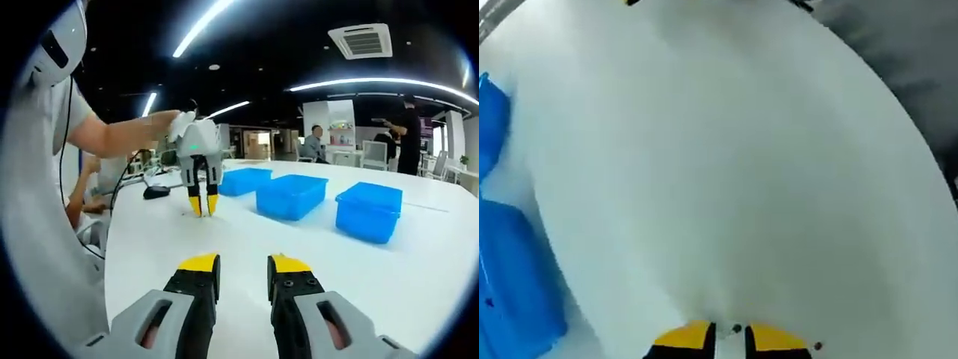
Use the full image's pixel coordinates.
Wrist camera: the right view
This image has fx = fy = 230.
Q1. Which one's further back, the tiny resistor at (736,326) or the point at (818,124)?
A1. the point at (818,124)

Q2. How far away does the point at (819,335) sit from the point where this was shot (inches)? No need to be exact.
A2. about 4 inches

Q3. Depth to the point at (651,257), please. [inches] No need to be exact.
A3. about 5 inches

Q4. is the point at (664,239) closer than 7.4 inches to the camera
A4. yes

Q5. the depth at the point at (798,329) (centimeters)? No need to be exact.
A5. about 11 centimeters

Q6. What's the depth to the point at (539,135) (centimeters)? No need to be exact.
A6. about 15 centimeters

